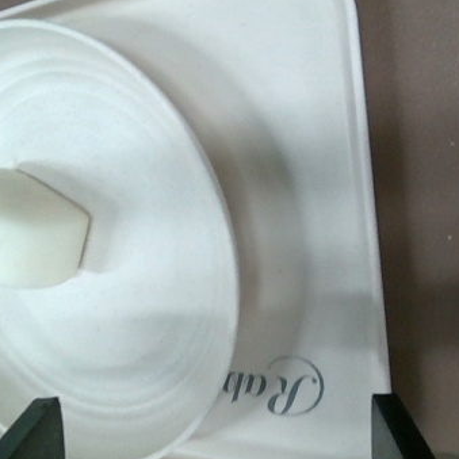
To point right at the tray at (310, 133), I need to shift 0.032 m to the right and 0.086 m up.
The forward offset of the plate at (134, 294) from the gripper's fingertips along the gripper's pointing direction is 0.077 m.
Straight-line range from the fingertips to the bun at (20, 226): 0.108 m.
The end-effector-frame vertical offset from the gripper line to the plate at (134, 294) comes out to 0.015 m up.
The lateral move that lines the hand up with the plate at (134, 294) is 0.042 m to the left.
The axial distance from the jaws to the tray at (310, 133) is 0.035 m.
